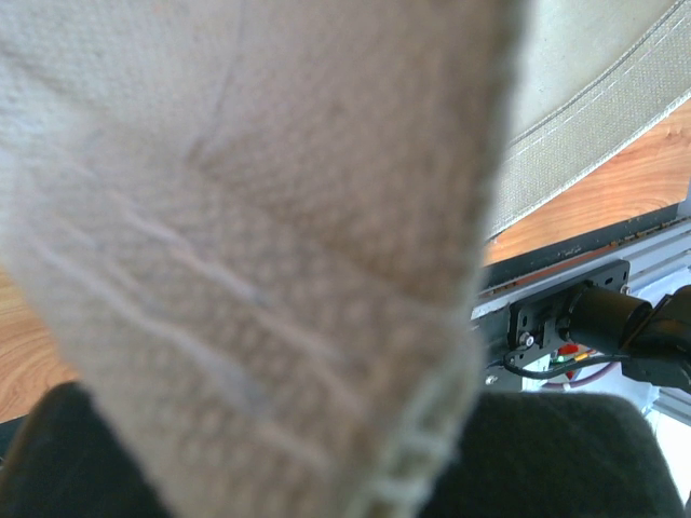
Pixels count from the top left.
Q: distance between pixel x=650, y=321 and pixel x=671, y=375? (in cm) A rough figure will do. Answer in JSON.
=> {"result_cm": 5}
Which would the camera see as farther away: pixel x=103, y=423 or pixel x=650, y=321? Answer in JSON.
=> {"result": "pixel x=650, y=321"}
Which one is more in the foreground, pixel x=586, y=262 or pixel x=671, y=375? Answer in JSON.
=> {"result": "pixel x=671, y=375"}
